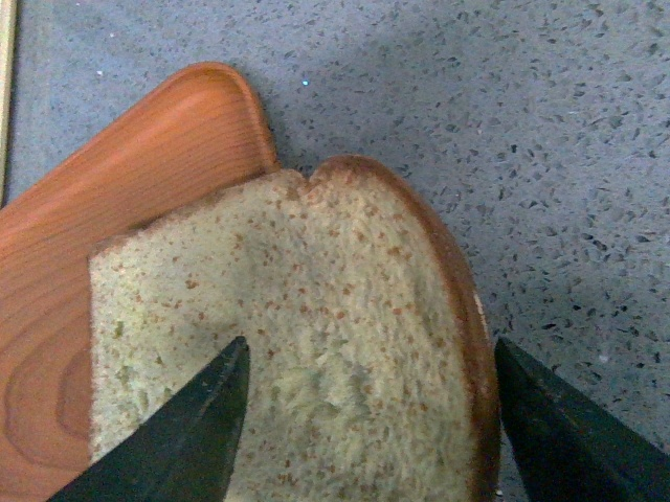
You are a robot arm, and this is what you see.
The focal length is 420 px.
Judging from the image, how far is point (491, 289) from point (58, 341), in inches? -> Around 7.5 inches.
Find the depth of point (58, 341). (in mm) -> 191 millimeters, roughly.
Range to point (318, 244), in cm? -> The camera is 10.0 centimeters from point (318, 244).
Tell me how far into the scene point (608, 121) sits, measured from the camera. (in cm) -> Roughly 10.9 centimeters from the viewpoint.
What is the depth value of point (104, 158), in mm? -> Point (104, 158) sits about 194 millimeters away.
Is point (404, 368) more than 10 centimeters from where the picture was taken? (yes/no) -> no
